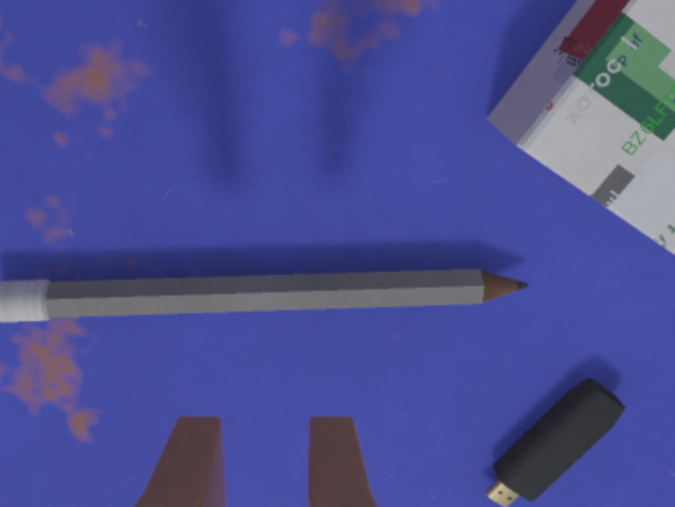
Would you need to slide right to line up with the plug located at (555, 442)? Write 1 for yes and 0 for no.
1
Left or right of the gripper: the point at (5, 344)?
left
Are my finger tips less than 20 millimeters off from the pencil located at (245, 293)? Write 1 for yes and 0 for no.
0
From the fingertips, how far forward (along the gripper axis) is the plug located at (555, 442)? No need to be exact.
49 millimeters
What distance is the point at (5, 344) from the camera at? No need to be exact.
178 millimeters
